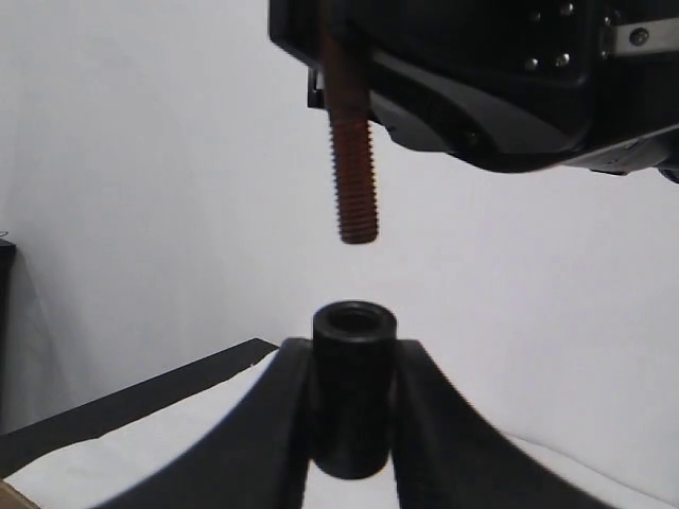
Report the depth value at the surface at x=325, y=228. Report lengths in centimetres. Approx. 79.0 cm
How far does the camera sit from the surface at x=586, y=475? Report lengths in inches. Approx. 25.5 in
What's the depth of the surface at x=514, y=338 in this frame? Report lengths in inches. Approx. 26.8 in
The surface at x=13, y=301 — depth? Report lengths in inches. Approx. 50.3 in
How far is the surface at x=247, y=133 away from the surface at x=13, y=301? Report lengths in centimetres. Approx. 84.8 cm
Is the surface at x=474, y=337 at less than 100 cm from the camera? Yes
